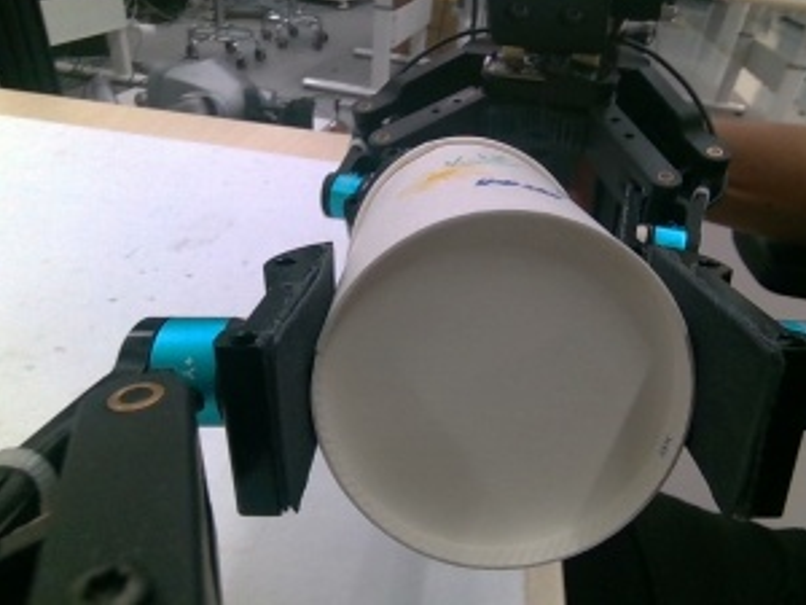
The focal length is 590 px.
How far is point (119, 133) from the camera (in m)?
0.51
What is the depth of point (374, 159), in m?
0.20
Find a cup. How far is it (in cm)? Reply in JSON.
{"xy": [503, 372], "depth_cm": 8.2}
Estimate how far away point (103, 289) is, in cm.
32.3
